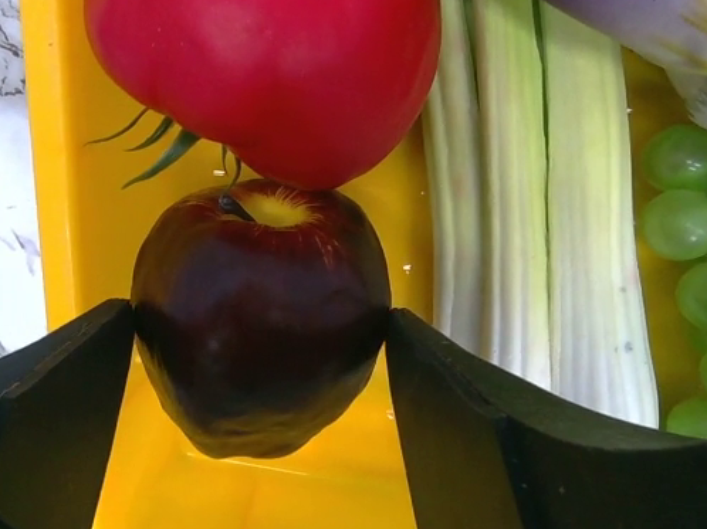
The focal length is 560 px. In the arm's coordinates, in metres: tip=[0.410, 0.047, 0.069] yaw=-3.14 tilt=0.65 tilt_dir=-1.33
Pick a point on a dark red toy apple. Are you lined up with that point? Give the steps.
Dark red toy apple: pixel (261, 298)
Where the gripper would land, going straight down: (255, 322)
Error right in the image ≈ 0.007 m
Error up in the image ≈ 0.015 m
Image right, in the arm's axes = (cos(yaw), sin(yaw)) = (cos(-3.14), sin(-3.14)) = (-1.000, -0.002)
Image up, in the arm's axes = (-sin(yaw), cos(yaw)) = (0.002, -1.000)
Move = error right × image right + error up × image up = 0.007 × (-1.000, -0.002) + 0.015 × (0.002, -1.000) = (-0.007, -0.015) m
Target = tip + move = (0.410, 0.047) + (-0.007, -0.015) = (0.403, 0.032) m
Length of the move = √((-0.007)² + (-0.015)²) = 0.017 m
Lined up (within 0.02 m)? 0.017 < 0.02, so yes
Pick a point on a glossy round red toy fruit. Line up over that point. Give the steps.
Glossy round red toy fruit: pixel (277, 29)
Where the gripper would land, going straight down: (255, 322)
Error right in the image ≈ 0.011 m
Error up in the image ≈ 0.070 m
Image right, in the arm's axes = (cos(yaw), sin(yaw)) = (cos(-3.14), sin(-3.14)) = (-1.000, -0.002)
Image up, in the arm's axes = (-sin(yaw), cos(yaw)) = (0.002, -1.000)
Move = error right × image right + error up × image up = 0.011 × (-1.000, -0.002) + 0.070 × (0.002, -1.000) = (-0.011, -0.070) m
Target = tip + move = (0.410, 0.047) + (-0.011, -0.070) = (0.399, -0.023) m
Length of the move = √((-0.011)² + (-0.070)²) = 0.071 m
Lined up to begin with (within 0.02 m)? 0.071 ≥ 0.02, so no
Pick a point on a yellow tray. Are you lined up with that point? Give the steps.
Yellow tray: pixel (321, 515)
Where the gripper would land, going straight down: (255, 322)
Error right in the image ≈ 0.015 m
Error up in the image ≈ -0.087 m
Image right, in the arm's axes = (cos(yaw), sin(yaw)) = (cos(-3.14), sin(-3.14)) = (-1.000, -0.002)
Image up, in the arm's axes = (-sin(yaw), cos(yaw)) = (0.002, -1.000)
Move = error right × image right + error up × image up = 0.015 × (-1.000, -0.002) + (-0.087) × (0.002, -1.000) = (-0.015, 0.087) m
Target = tip + move = (0.410, 0.047) + (-0.015, 0.087) = (0.395, 0.134) m
Length of the move = √((-0.015)² + 0.087²) = 0.088 m
Lined up (within 0.02 m)? 0.088 ≥ 0.02, so no
